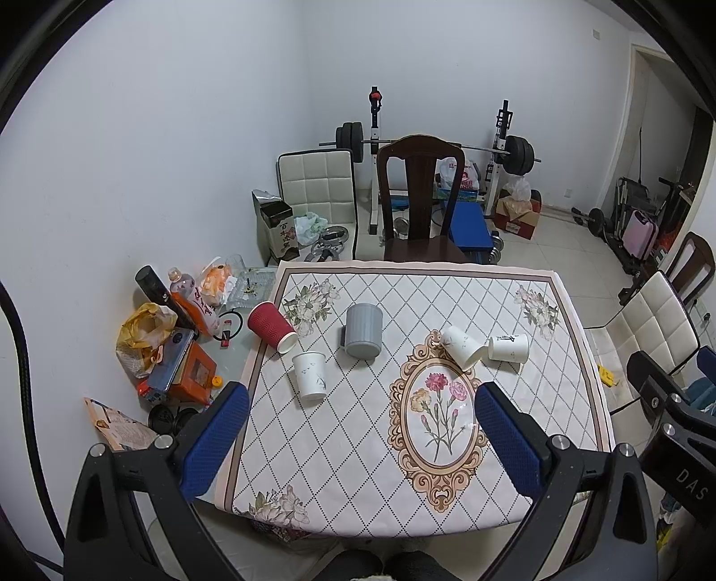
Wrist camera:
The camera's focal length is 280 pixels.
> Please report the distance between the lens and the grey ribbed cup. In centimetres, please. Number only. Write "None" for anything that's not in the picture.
58
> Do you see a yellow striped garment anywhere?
no
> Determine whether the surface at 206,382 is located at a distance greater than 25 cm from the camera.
yes
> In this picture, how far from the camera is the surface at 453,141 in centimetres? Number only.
194
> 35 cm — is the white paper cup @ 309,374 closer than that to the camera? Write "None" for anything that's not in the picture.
no
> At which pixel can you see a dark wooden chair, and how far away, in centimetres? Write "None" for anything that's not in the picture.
421,197, 124 cm
